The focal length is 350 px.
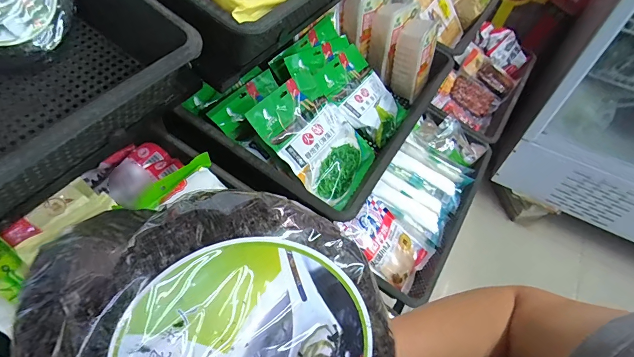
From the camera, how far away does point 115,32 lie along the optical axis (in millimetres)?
485

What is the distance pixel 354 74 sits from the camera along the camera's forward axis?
809mm

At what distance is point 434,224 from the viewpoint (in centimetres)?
90.8

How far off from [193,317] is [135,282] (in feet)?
0.107

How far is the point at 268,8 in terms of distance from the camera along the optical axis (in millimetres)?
471

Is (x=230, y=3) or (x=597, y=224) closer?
(x=230, y=3)

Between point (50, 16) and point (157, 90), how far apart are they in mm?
148

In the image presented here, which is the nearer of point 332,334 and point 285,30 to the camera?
point 332,334

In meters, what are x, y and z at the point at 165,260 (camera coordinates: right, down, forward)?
(-0.074, 0.040, 0.172)

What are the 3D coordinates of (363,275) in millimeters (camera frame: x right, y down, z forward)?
(27, 56, 202)

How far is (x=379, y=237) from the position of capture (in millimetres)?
825

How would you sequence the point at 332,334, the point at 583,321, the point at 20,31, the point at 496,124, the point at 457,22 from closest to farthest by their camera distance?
1. the point at 332,334
2. the point at 583,321
3. the point at 20,31
4. the point at 457,22
5. the point at 496,124

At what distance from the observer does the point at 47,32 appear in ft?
1.383

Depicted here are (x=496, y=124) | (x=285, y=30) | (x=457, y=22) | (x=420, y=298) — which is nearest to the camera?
(x=285, y=30)

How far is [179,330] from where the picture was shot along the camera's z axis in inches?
6.83

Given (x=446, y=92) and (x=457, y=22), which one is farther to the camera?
(x=446, y=92)

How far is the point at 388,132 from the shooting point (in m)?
0.805

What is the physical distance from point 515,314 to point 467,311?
0.138 feet

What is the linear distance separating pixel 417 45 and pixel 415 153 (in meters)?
0.328

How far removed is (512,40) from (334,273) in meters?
1.405

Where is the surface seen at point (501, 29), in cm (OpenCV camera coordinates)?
(70.2, -56.7, 133.6)

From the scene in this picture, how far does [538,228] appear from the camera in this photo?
5.590 ft

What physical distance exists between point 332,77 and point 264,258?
65.3 centimetres
